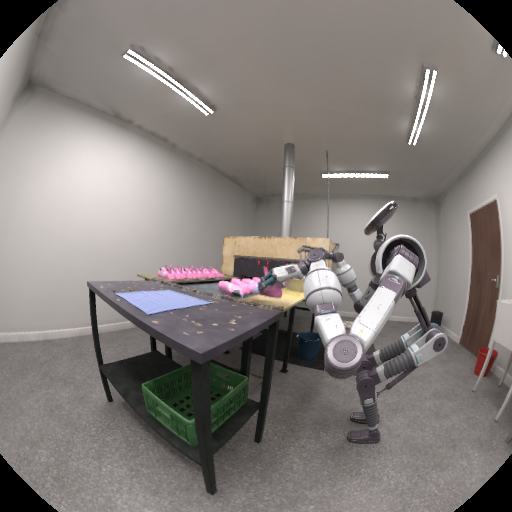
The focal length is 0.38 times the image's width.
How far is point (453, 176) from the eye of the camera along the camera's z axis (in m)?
1.859

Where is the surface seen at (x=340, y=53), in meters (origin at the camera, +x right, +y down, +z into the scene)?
(0.662, -1.586, 0.819)

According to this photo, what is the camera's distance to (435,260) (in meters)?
2.889

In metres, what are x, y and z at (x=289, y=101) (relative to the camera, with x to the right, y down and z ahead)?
(0.345, -1.593, 1.549)

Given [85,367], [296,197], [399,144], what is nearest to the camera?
[85,367]

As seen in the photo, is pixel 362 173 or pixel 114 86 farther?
pixel 362 173

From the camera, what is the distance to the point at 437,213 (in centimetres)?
285.9

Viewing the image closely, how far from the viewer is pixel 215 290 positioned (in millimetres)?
1327

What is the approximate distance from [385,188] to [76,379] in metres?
5.191

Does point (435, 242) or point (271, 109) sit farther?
point (435, 242)

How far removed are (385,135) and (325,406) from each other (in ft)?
9.474

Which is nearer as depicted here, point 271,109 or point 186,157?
point 271,109

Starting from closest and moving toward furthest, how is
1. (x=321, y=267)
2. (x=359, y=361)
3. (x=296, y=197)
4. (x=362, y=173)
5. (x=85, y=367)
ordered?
(x=359, y=361)
(x=321, y=267)
(x=85, y=367)
(x=362, y=173)
(x=296, y=197)

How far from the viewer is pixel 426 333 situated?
26.57 inches

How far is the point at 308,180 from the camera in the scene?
11.636 feet

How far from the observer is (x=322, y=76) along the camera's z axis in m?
1.128

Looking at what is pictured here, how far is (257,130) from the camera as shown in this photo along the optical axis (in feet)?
7.017

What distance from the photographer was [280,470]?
1.768 feet

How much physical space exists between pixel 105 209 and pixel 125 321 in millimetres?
1434

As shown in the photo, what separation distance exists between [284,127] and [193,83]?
1204mm

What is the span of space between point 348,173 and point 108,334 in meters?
4.249

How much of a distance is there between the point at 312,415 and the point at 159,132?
3497mm

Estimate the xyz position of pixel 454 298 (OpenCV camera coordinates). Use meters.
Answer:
(3.390, 0.726, 2.028)
